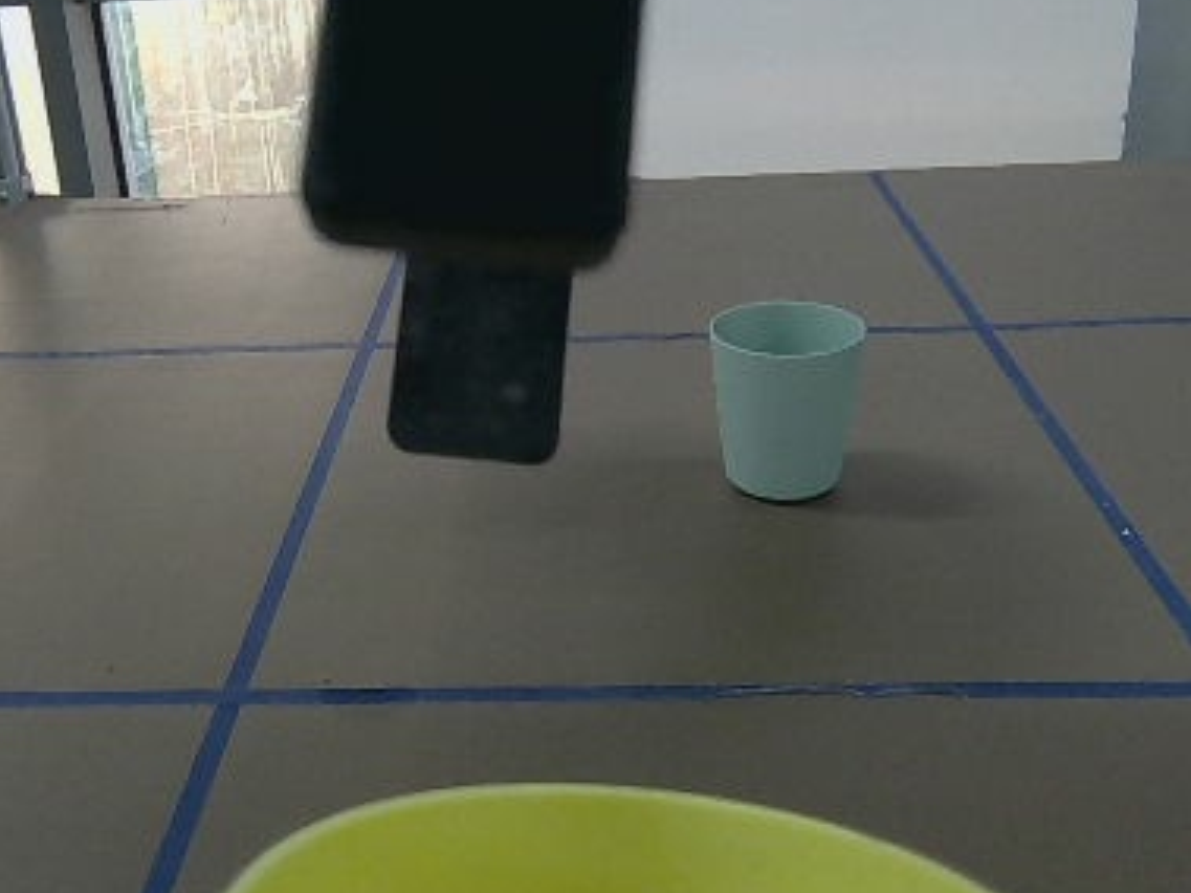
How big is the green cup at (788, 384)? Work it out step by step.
True span ≈ 10.5 cm
Edge pixels: (788, 303), (788, 501)
Span in pixels = 501 - 303 = 198 px
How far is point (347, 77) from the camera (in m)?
0.147
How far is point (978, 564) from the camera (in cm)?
67.2
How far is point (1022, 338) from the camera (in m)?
0.923
